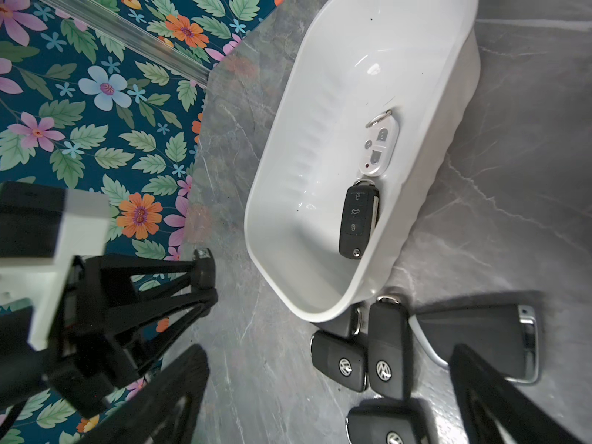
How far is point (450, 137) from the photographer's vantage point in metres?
0.17

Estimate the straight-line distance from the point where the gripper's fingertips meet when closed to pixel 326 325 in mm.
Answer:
142

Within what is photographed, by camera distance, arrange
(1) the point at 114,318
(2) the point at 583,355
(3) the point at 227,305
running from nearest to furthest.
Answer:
(2) the point at 583,355
(1) the point at 114,318
(3) the point at 227,305

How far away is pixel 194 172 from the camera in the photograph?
2.008 feet

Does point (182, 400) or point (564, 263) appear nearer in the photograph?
point (182, 400)

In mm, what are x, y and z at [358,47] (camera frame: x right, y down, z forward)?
(59, -150, 222)

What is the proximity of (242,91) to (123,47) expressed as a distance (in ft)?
1.17

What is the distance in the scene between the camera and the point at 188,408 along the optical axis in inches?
3.54

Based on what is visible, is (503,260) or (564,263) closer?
(564,263)

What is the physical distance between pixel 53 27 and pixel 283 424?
78.0cm

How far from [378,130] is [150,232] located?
63.8 centimetres

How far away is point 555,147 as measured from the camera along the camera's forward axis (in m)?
0.14

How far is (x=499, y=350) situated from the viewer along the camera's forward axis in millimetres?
136

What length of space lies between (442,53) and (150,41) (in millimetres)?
680

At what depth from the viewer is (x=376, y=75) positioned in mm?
236

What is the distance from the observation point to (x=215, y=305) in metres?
0.43

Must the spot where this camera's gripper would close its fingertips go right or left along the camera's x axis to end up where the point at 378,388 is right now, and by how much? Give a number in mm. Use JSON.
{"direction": "right", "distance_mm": 53}

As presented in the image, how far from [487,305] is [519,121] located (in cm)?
11.5

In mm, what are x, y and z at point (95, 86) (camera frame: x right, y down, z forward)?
(-436, -277, 584)

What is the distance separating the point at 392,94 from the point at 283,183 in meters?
0.13

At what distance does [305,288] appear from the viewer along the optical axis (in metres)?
0.21

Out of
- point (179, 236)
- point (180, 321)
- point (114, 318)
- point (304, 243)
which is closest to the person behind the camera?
point (114, 318)

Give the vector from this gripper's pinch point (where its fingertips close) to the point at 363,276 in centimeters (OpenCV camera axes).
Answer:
(3.3, -1.7, 5.9)

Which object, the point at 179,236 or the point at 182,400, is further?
the point at 179,236

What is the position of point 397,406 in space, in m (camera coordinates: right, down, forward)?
(0.078, 0.130, 0.184)

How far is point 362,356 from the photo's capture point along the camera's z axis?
20.1cm

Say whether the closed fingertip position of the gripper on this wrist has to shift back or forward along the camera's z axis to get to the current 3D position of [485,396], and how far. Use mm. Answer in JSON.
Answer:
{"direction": "back", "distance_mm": 26}
